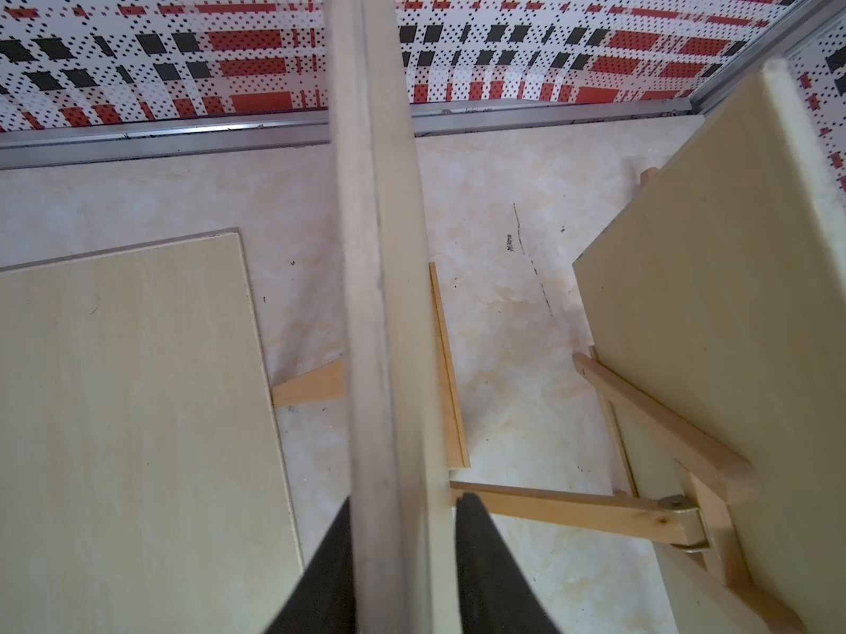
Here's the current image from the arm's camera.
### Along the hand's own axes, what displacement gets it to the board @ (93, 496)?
Left 280 mm, then down 191 mm, then forward 152 mm

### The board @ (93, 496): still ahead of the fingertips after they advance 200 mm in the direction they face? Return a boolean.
False

